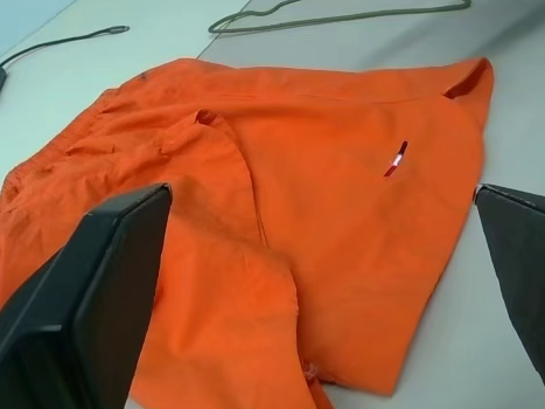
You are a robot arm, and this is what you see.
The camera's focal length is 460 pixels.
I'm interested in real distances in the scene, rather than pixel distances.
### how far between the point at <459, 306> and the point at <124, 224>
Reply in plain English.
Straight-line distance, the point at <459, 306> to the point at <124, 224>: 18.3 cm.

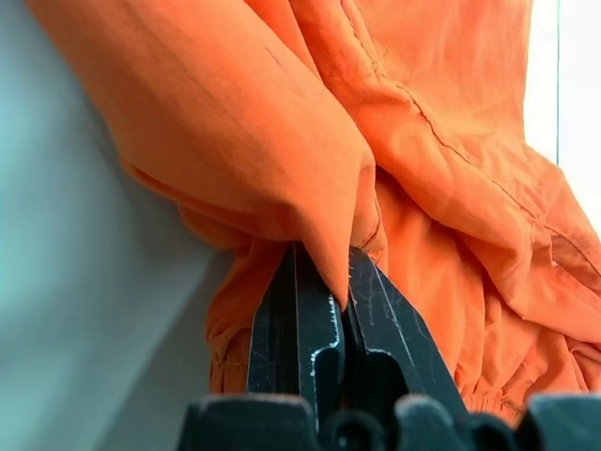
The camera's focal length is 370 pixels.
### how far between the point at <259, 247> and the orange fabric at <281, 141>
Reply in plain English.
Straight-line distance, the point at <259, 247> to the orange fabric at <281, 141>: 3.1 cm.

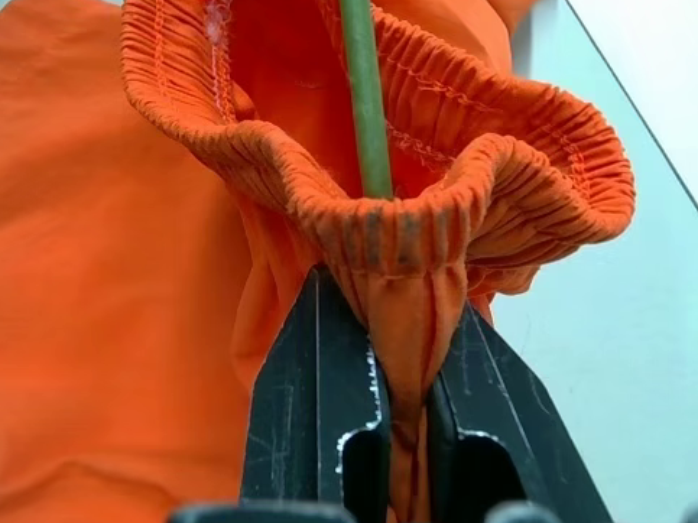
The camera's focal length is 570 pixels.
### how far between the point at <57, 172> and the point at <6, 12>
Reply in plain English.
Straight-line distance, the point at <57, 172> to the point at <6, 12>: 8.0 cm.

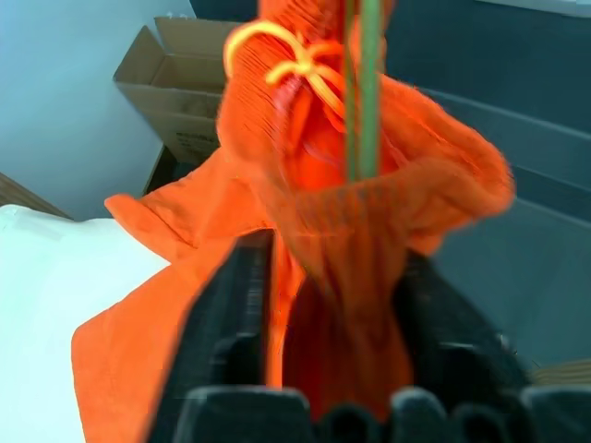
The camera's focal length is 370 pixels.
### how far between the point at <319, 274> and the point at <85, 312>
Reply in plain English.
Straight-line distance, the point at <319, 274> to the point at <85, 312>: 28.3 cm.

